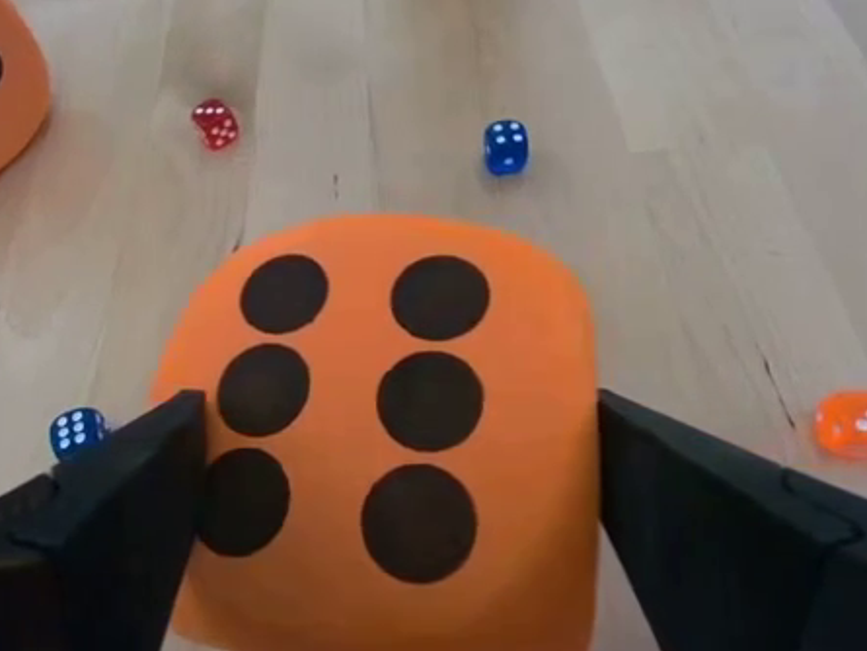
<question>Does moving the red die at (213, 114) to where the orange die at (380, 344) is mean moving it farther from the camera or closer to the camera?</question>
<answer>Closer.</answer>
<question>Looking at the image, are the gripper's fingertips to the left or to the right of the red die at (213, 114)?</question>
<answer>Right.</answer>
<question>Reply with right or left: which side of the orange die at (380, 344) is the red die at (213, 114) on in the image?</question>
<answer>Left.</answer>
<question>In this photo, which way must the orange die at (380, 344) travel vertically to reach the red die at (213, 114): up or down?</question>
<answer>Up.</answer>
